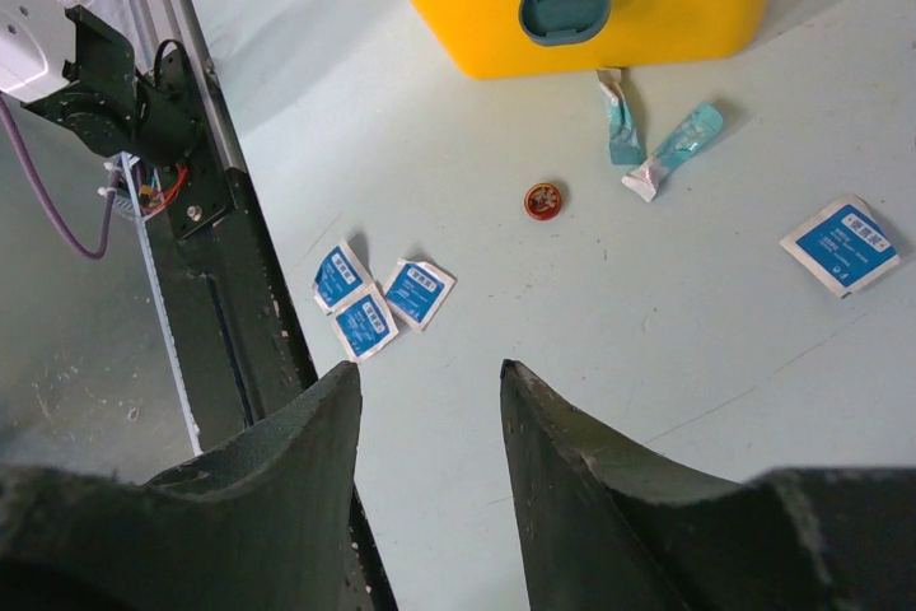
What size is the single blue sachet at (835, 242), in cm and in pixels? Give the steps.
Physical size ≈ 4.9 cm
Edges: (816, 215), (867, 285)
Size in the image = √((867 - 816)² + (285 - 215)²) = 87 px
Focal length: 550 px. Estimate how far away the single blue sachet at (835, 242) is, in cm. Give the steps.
Depth = focal length × physical size / size in the image = 550 × 4.9 / 87 = 31.0 cm
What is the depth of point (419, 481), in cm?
40.5
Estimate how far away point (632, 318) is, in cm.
36.1
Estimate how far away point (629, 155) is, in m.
0.369
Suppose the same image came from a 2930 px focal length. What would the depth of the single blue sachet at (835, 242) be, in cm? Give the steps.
Depth = focal length × physical size / size in the image = 2930 × 4.9 / 87 = 165.0 cm
